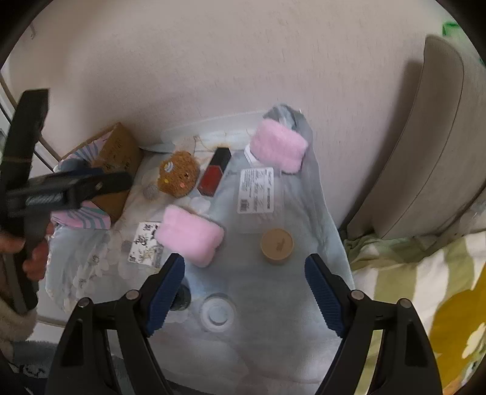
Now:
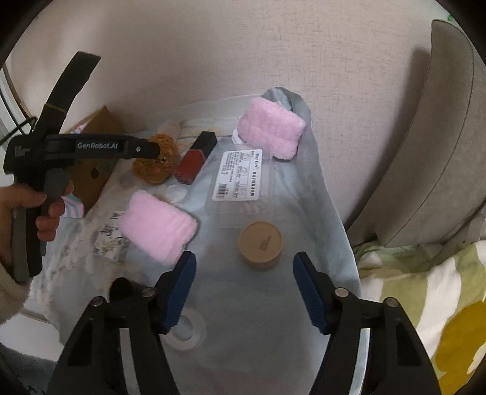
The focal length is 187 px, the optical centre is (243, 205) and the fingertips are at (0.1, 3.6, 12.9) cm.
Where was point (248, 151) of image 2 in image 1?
[262, 169]
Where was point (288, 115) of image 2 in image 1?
[293, 138]
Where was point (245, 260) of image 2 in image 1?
[266, 258]
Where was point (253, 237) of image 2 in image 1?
[271, 240]
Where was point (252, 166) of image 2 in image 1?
[266, 183]
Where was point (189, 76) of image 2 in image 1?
[199, 93]
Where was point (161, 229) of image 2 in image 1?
[196, 238]
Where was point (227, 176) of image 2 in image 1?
[246, 193]
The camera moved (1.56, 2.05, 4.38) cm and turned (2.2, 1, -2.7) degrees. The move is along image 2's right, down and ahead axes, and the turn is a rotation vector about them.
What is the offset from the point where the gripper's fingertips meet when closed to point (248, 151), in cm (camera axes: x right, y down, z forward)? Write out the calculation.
Match in image 1: (262, 169)
Lens distortion: small
With the camera's turn undone = (262, 169) rotated by (-2.2, -1, 2.7) degrees = (260, 177)
Shift in y = 177 - 151 = 26 px
Pixels from centre = 177 - 205 = -28 px
Depth = (focal length * move down - pixels from centre * move ahead) / shift = (187 * 2.05 - (-28) * 4.38) / 26 = (383.35 - (-122.64)) / 26 = 505.99 / 26 = 19.5 cm
Right of the camera: about 0.6 cm
Down from the camera: about -5.8 cm
Offset = (right, down, depth) - fingertips = (0.6, -5.8, 19.5) - (0.1, 3.6, 12.9) = (0.5, -9.4, 6.6) cm
Is that point where the fingertips would close? no
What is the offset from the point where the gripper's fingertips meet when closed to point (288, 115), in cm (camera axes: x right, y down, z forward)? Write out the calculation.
Match in image 1: (293, 138)
Lens distortion: too large to triangulate
Depth: about 17.3 cm
Right of the camera: about 4.6 cm
Down from the camera: about -9.2 cm
Offset = (right, down, depth) - fingertips = (4.6, -9.2, 17.3) - (0.1, 3.6, 12.9) = (4.5, -12.8, 4.4) cm
Is that point where the fingertips would close? no
